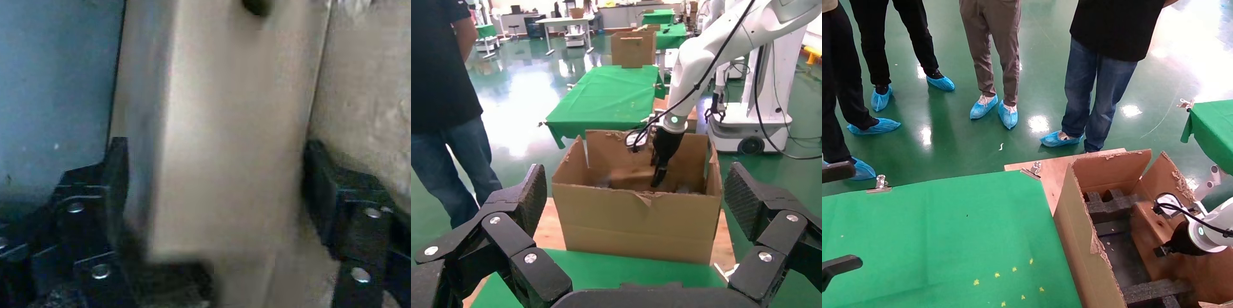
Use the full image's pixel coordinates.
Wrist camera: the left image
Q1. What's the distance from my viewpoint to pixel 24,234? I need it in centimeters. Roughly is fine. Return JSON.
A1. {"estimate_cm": 10}

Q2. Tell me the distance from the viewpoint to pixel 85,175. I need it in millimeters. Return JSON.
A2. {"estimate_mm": 131}

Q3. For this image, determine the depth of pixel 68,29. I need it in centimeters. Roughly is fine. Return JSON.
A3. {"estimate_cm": 25}

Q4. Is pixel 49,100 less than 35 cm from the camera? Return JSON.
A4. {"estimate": true}

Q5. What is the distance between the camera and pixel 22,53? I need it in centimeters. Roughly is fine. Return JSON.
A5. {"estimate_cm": 24}

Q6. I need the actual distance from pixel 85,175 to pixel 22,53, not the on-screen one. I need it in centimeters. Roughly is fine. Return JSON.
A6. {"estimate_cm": 15}

